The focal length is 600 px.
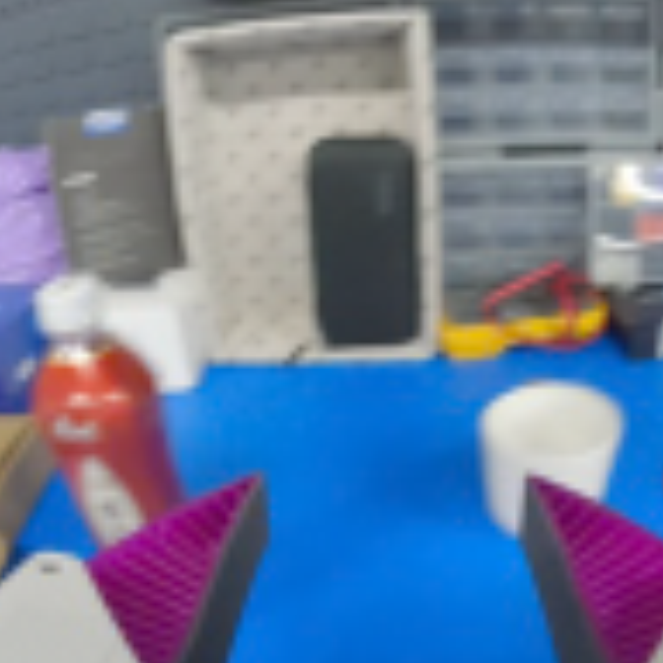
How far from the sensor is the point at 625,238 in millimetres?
588

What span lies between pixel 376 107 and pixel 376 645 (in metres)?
0.504

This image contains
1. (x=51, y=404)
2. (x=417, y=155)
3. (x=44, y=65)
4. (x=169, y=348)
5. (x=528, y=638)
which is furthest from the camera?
(x=44, y=65)

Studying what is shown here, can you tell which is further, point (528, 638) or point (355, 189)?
point (355, 189)

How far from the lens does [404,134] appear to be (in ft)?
1.987

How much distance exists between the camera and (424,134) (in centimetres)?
53.4

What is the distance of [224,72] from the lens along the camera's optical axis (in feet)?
1.976

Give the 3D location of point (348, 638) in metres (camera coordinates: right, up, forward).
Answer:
(0.006, -0.186, 0.329)

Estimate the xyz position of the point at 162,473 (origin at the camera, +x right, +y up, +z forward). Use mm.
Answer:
(-90, -76, 305)

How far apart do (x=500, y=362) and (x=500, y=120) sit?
26.2cm

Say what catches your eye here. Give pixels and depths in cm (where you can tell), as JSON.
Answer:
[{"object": "white cup", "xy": [555, 452]}, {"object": "blue table", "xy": [390, 618], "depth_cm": 34.0}, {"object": "white cabinet", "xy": [307, 189]}]

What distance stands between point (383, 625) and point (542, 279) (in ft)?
1.455

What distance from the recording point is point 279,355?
0.658m

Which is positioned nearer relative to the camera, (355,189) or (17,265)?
(355,189)

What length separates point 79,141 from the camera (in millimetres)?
600

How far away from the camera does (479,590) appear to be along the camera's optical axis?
350 mm

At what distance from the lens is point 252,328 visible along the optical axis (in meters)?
0.716

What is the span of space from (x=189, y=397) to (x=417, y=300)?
0.255 m
